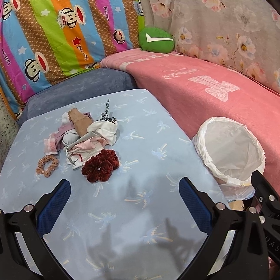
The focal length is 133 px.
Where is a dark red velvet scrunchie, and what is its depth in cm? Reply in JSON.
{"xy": [101, 166], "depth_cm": 28.8}
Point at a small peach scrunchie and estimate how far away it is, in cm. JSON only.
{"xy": [47, 166], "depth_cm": 33.0}
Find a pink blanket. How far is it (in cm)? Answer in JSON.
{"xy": [208, 97], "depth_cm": 40.5}
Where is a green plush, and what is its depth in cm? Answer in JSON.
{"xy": [155, 39], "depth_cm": 95.0}
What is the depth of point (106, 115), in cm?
40.4
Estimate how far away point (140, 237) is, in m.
0.189
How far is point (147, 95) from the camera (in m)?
0.525
